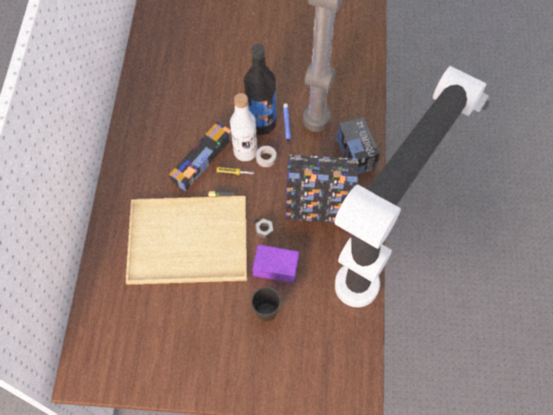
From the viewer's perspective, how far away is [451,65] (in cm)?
271.3

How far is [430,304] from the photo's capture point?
7.501 ft

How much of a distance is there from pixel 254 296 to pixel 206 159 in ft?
1.295

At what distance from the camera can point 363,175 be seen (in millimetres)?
1768

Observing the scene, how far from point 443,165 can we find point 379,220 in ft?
4.747

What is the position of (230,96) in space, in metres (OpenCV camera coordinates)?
(-0.124, -0.298, 1.877)

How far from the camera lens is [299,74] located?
1.907m

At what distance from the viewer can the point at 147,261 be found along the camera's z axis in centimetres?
166.5

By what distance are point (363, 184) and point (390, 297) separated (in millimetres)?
666

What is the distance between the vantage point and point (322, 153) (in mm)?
1797

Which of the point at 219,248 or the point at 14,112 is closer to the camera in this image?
the point at 14,112

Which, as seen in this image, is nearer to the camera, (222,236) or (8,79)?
(8,79)

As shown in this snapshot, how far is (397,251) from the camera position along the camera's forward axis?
237.1 centimetres

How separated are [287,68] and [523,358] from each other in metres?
1.175

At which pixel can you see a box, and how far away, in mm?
(319, 186), 1548 mm

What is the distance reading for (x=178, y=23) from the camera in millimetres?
1988

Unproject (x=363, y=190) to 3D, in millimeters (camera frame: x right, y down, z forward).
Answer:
(146, -28, 1177)

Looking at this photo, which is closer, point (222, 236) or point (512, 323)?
point (222, 236)
